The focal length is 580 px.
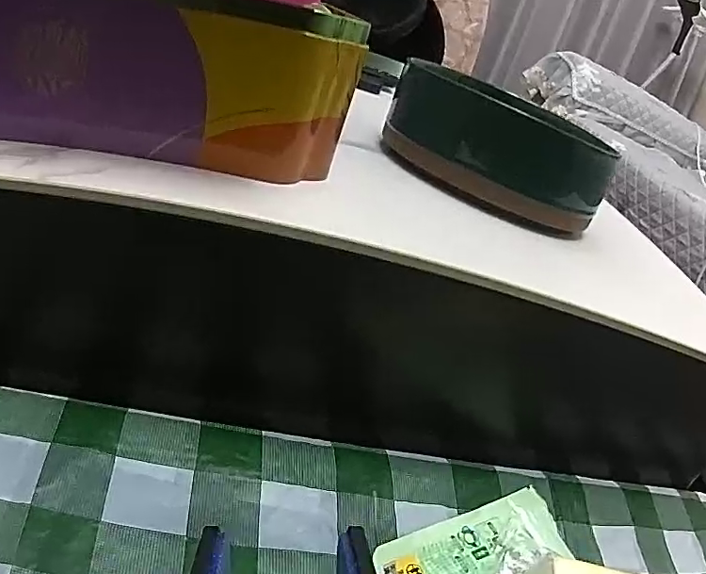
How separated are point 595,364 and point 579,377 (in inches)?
0.40

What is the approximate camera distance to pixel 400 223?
24.5cm

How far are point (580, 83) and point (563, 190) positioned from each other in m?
1.449

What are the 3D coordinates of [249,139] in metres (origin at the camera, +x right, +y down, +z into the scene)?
(-0.040, -0.060, 0.226)

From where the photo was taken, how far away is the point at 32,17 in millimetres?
182

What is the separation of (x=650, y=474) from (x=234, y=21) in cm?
32.8

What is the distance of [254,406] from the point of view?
0.803 ft

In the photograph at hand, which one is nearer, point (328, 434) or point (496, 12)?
point (328, 434)

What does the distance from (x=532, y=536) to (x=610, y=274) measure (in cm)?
14.7

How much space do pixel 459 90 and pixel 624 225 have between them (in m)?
0.233

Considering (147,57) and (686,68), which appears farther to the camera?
(686,68)

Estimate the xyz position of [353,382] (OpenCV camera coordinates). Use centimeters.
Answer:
(0.0, 4.0, 24.5)

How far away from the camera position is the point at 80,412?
22.1cm

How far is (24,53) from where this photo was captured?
0.622 feet

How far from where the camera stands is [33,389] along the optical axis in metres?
0.226

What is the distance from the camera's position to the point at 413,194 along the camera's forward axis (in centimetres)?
28.7

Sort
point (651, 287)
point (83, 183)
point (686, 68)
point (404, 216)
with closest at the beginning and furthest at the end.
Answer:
point (83, 183) → point (404, 216) → point (651, 287) → point (686, 68)

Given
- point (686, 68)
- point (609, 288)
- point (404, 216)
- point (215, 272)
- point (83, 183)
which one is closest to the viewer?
point (83, 183)

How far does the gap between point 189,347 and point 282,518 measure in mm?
78

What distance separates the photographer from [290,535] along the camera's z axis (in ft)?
0.680

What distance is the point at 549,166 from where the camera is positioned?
291mm

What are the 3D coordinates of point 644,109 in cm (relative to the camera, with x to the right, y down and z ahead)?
(90.4, -58.2, 158.8)

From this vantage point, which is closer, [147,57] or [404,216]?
[147,57]
